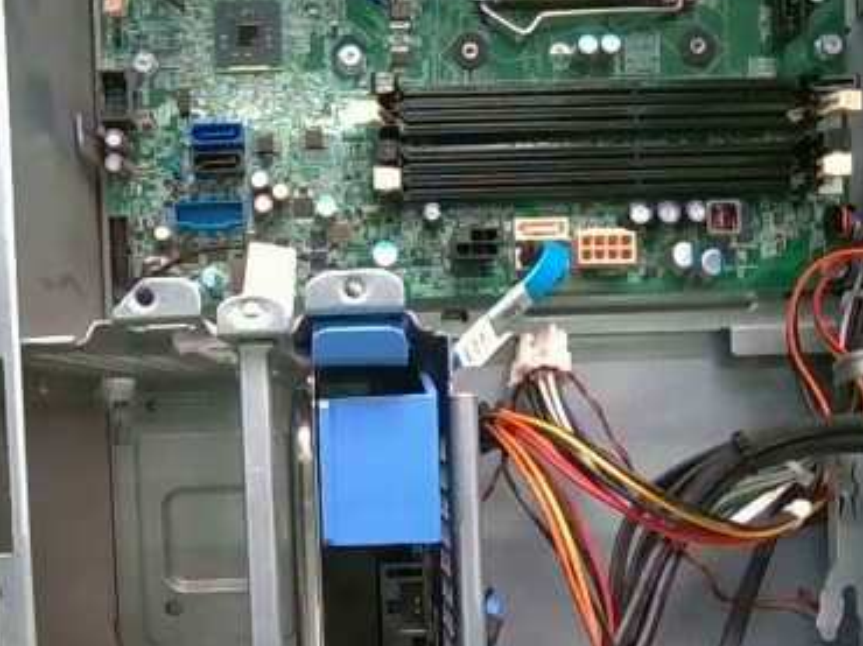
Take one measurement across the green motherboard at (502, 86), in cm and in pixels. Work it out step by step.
Physical size ≈ 22.9 cm
Edges: (103, 86), (815, 86)
Size in the image = 815 − 103 = 712 px
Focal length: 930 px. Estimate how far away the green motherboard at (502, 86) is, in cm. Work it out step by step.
Depth = focal length × physical size / size in the image = 930 × 22.9 / 712 = 29.9 cm
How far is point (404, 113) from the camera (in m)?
0.295
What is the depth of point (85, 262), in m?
0.286
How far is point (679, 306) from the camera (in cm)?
31.6
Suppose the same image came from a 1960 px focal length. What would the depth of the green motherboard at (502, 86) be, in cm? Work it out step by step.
Depth = focal length × physical size / size in the image = 1960 × 22.9 / 712 = 63.0 cm
